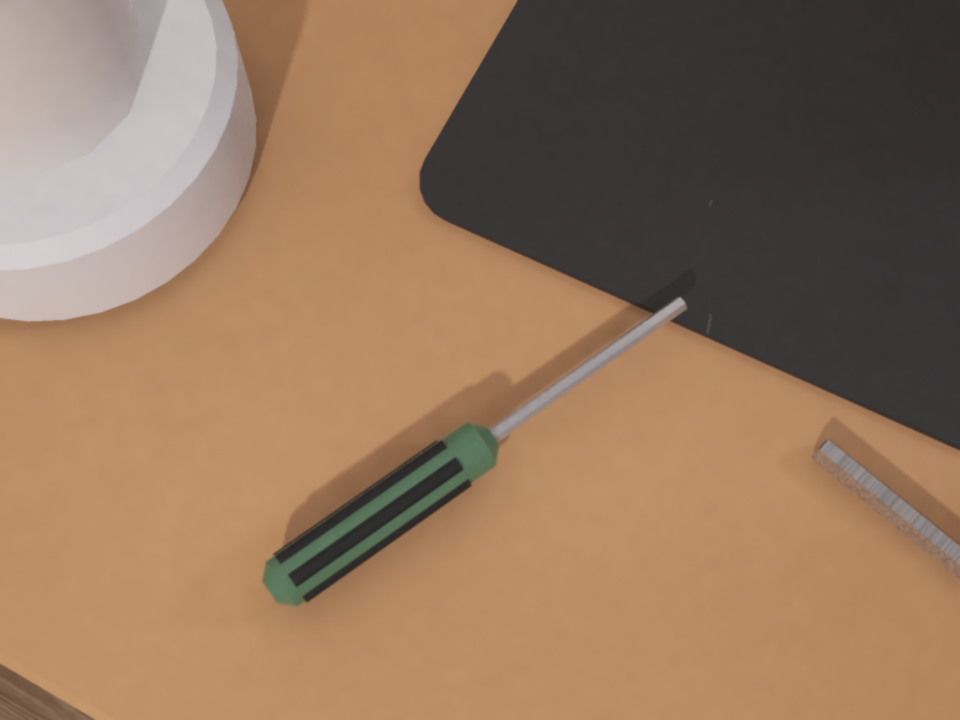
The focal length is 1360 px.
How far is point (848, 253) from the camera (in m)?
0.319
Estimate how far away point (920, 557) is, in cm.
29.5
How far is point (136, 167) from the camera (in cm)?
29.1
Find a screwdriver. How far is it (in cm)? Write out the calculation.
Pixel: (420, 486)
Edges: (270, 592), (682, 300)
Apparent span = √((682 − 270)² + (592 − 300)²) = 505 px
Actual span ≈ 11.1 cm
Depth = focal length × actual span / apparent span = 1360 × 11.1 / 505 = 29.9 cm
